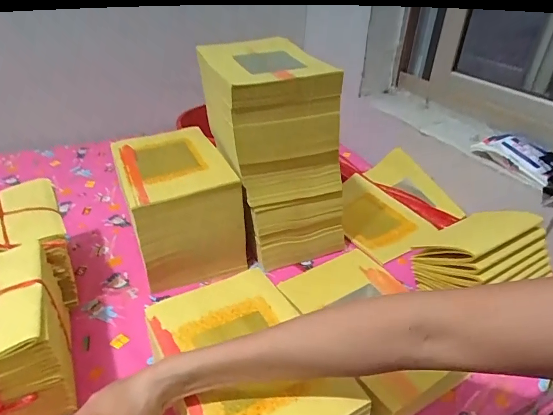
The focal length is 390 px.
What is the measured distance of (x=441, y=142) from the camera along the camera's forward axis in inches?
32.06

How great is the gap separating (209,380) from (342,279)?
0.303 metres

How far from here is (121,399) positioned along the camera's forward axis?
0.352 metres

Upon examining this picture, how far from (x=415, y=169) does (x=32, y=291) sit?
0.737 metres

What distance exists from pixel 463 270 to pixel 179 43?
0.773 metres

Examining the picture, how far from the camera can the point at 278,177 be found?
22.95 inches

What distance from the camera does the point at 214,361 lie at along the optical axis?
1.133ft

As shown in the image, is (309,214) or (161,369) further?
(309,214)

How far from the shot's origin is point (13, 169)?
922mm

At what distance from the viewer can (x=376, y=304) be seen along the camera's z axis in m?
0.332

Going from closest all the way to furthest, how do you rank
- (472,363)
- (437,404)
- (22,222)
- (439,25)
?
1. (472,363)
2. (437,404)
3. (22,222)
4. (439,25)

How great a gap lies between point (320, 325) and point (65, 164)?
850 mm

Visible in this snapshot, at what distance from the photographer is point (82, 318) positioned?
1.855ft

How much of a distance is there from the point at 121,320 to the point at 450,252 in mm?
475

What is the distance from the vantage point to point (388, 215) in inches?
30.33

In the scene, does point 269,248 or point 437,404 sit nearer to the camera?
point 437,404

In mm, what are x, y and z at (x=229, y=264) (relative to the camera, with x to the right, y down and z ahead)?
(-76, 92, 631)

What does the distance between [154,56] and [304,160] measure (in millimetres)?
666

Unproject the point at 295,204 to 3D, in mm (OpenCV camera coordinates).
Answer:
(29, -5, 607)

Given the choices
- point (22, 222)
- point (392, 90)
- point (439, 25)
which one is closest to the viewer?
point (22, 222)

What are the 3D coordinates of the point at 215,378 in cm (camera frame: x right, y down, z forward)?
(-5.5, 15.4, 34.9)

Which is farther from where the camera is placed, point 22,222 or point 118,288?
point 118,288

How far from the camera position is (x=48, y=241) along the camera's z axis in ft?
1.684
